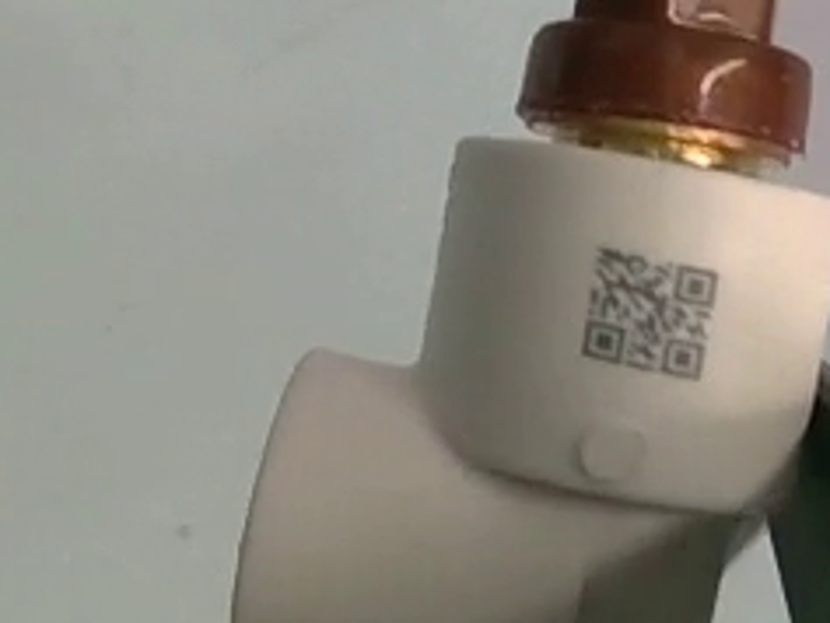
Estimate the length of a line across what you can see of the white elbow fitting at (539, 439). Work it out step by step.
True size ≈ 4.4 cm
Endpoints: (293, 378), (772, 498)
Size in pixels = √((772 - 293)² + (498 - 378)²) = 494 px
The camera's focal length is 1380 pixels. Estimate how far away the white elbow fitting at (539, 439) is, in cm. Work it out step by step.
Depth = focal length × true size / size in pixels = 1380 × 4.4 / 494 = 12.3 cm
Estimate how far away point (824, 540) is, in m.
0.125
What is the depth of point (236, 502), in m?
0.432
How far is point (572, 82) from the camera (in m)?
0.122
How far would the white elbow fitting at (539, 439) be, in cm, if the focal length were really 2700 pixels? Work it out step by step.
Depth = focal length × true size / size in pixels = 2700 × 4.4 / 494 = 24.0 cm
